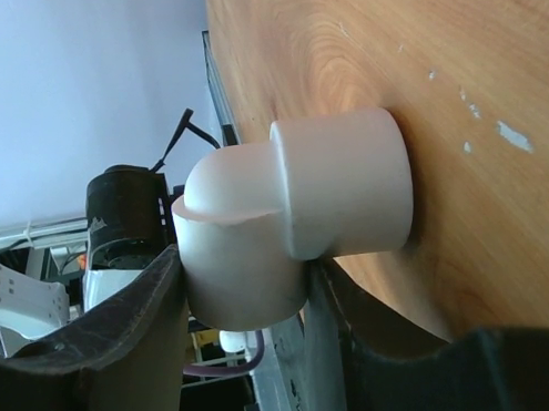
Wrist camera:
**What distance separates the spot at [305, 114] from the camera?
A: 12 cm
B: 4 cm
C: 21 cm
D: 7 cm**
C

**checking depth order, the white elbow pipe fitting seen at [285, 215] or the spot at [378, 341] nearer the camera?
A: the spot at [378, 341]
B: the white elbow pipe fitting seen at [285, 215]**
A

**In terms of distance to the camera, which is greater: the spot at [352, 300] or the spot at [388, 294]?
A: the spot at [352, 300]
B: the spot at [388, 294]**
B

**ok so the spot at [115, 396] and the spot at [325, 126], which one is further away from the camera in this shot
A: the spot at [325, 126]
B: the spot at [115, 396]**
A

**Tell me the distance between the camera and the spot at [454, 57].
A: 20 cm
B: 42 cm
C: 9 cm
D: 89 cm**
C

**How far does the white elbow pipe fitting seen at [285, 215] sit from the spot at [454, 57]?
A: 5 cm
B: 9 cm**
A

